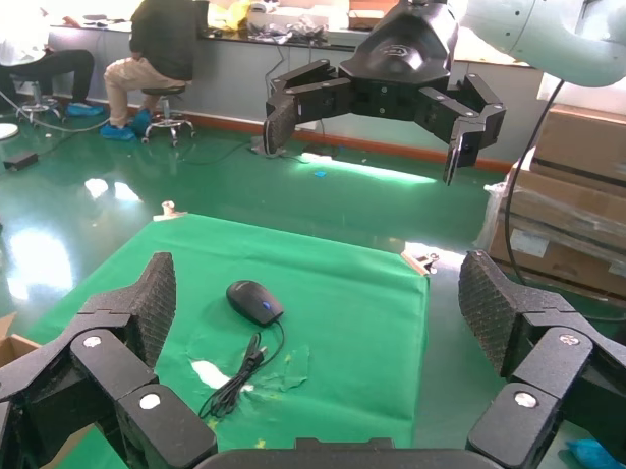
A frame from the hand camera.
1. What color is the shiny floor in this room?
Green
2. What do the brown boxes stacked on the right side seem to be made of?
Cardboard
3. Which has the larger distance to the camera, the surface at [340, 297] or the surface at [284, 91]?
Between the surface at [340, 297] and the surface at [284, 91], the greater distance from the camera belongs to the surface at [340, 297].
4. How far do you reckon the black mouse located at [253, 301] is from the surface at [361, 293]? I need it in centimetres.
The vector from the black mouse located at [253, 301] to the surface at [361, 293] has a length of 20.2 cm.
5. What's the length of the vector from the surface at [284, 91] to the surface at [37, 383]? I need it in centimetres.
The Euclidean distance from the surface at [284, 91] to the surface at [37, 383] measures 26.8 cm.
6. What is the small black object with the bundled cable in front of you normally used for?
Controlling a computer's cursor
